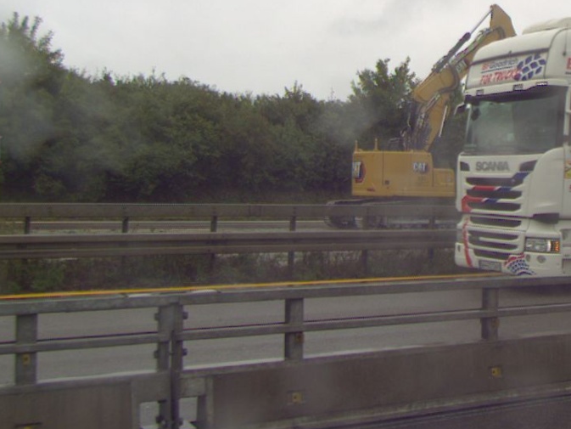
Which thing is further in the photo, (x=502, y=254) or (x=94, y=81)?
(x=94, y=81)

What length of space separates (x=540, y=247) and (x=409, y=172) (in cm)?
1626

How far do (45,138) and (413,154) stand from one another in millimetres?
16516

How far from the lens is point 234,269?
42.8 feet

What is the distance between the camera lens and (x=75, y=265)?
12.5 m

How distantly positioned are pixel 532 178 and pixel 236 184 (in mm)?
27774

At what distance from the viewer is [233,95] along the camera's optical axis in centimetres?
4284

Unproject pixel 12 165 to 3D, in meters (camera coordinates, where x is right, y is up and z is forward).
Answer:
(-10.80, 1.93, 35.20)

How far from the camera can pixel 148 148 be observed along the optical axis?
3676 centimetres

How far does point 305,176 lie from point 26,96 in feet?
42.8

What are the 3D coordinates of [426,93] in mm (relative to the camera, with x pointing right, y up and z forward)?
(5213, 4298, 30254)

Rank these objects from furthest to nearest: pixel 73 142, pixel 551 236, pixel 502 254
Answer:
pixel 73 142 → pixel 502 254 → pixel 551 236

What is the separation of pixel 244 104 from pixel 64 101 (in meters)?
9.21

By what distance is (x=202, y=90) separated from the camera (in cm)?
4001

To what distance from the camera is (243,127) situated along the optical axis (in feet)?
126

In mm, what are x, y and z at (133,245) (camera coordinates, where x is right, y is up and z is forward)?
(-2123, -411, 12306)

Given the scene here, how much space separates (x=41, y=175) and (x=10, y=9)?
22.9 feet

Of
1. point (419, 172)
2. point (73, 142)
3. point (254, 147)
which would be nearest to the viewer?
point (419, 172)

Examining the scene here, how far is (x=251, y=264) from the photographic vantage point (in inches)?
521

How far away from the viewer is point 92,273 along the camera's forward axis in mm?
12304

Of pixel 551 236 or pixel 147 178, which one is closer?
pixel 551 236

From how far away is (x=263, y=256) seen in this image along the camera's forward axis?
13.6m

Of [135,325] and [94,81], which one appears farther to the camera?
[94,81]
